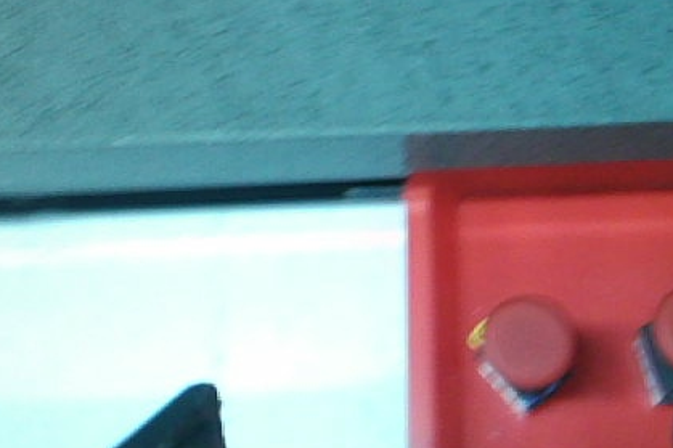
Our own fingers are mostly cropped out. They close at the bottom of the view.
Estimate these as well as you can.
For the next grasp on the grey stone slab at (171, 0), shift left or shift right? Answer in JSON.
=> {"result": "left"}
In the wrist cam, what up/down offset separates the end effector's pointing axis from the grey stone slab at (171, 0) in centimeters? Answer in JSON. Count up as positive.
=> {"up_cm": 3.6}
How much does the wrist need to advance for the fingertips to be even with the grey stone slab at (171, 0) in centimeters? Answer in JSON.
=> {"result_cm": 28.3}
